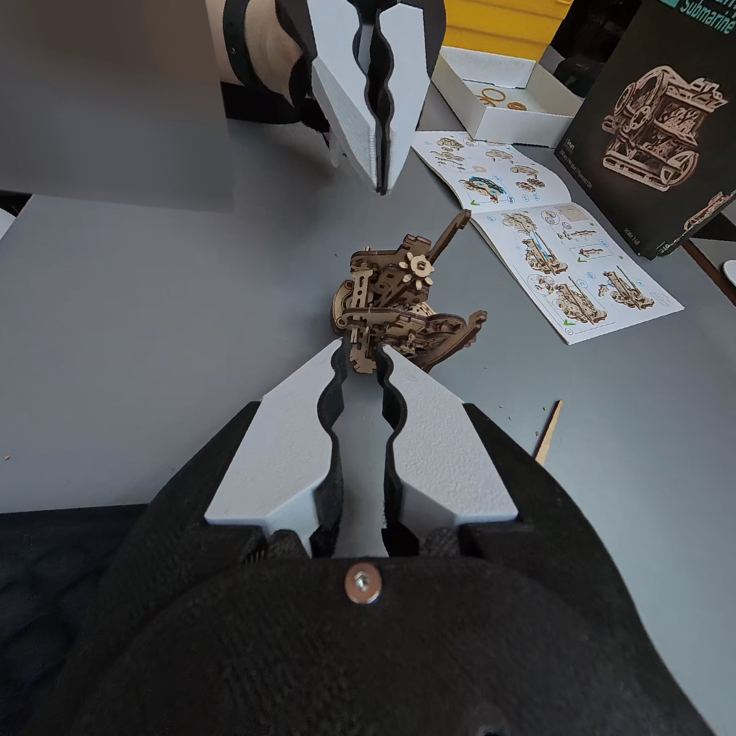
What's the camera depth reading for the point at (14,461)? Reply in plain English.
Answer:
The point at (14,461) lies at roughly 5in from the camera.
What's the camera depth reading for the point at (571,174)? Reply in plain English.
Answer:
The point at (571,174) lies at roughly 14in from the camera.
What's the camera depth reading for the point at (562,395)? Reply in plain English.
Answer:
The point at (562,395) lies at roughly 8in from the camera.
